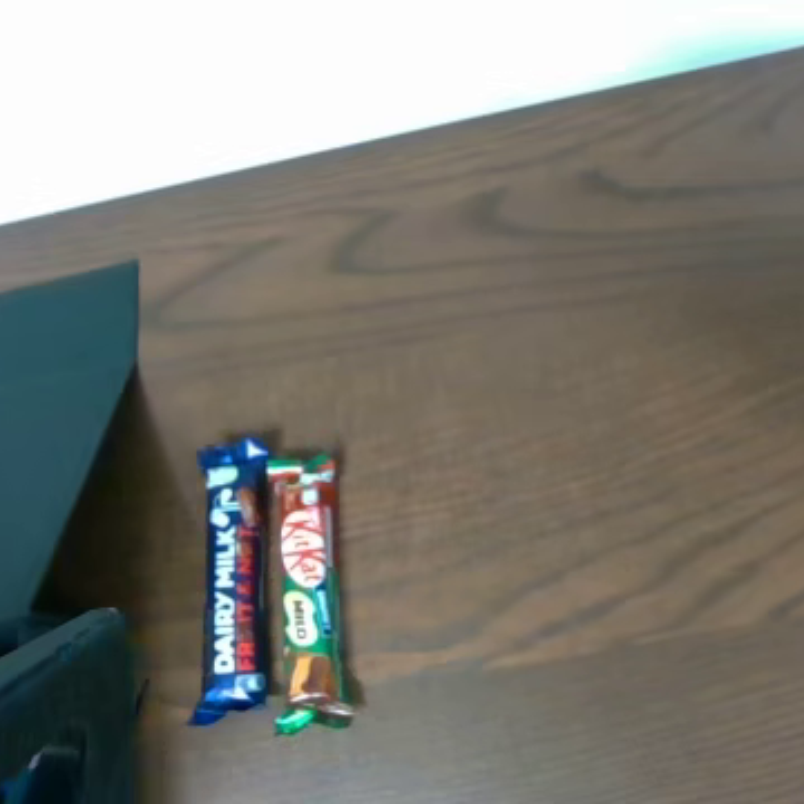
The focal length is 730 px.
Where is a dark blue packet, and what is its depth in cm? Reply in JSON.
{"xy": [231, 461], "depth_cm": 40.6}
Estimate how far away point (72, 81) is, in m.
0.447
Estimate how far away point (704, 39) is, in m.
0.476
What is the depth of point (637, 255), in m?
0.439
